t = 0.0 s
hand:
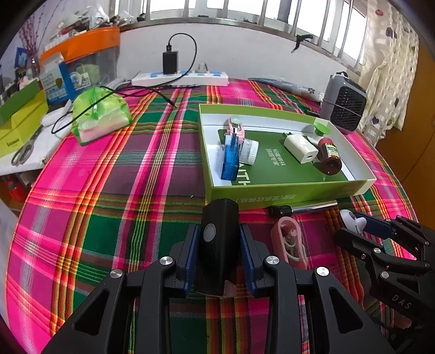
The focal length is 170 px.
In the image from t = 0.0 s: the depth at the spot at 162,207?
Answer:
5.7 inches.
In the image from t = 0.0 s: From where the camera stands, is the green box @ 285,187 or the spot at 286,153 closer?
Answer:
The green box @ 285,187.
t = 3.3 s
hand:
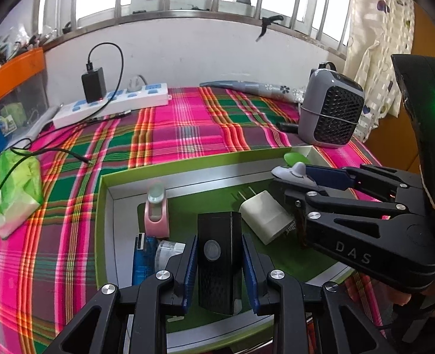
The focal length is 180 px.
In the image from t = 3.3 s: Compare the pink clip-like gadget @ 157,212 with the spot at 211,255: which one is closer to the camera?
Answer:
The spot at 211,255.
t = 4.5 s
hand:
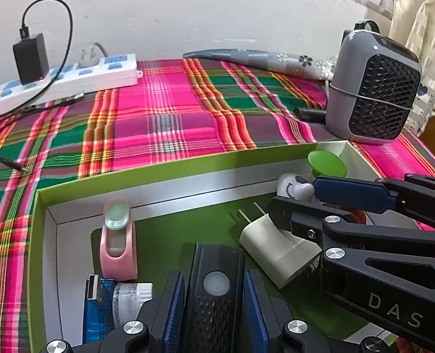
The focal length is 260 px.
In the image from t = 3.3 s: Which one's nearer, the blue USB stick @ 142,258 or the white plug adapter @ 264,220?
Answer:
The blue USB stick.
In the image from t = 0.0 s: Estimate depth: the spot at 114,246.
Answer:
4.5 inches.
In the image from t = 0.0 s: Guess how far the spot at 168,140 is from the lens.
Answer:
8.1 inches.
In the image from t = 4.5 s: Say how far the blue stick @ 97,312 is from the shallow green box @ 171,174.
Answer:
3.7 inches.
